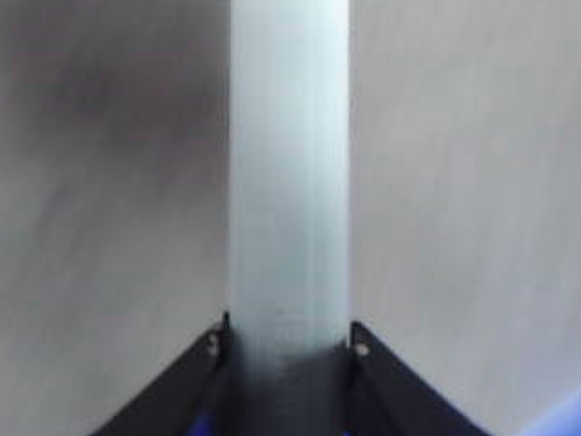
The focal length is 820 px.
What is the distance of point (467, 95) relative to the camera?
0.312 meters

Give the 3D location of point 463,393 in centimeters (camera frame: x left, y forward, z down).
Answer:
(-6.0, 28.9, 6.1)

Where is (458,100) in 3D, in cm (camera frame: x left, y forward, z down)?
(-6.4, 31.1, -4.5)

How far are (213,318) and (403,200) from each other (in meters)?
0.081

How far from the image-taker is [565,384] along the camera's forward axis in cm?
29.3

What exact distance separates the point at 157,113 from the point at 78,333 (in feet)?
0.271

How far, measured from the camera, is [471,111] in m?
0.311

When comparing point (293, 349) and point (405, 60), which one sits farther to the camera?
point (405, 60)

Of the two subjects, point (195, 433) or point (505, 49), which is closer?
point (195, 433)

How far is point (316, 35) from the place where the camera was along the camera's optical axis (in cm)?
11.0

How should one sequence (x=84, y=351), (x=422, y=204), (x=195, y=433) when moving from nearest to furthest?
1. (x=195, y=433)
2. (x=84, y=351)
3. (x=422, y=204)

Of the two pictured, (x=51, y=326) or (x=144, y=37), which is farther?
(x=144, y=37)

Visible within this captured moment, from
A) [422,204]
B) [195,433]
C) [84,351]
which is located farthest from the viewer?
[422,204]

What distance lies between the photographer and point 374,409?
0.338ft

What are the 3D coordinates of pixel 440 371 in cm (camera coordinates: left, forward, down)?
(-5.2, 29.0, 5.3)

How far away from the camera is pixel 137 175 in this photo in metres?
0.294

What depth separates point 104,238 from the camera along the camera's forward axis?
0.288 meters

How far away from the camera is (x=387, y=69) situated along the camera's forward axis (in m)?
0.311

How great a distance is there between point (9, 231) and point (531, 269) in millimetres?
185

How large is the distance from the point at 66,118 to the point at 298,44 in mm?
204

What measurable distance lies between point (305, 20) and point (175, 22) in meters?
0.207

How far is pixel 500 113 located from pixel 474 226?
4.5cm

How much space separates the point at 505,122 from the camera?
1.021 ft
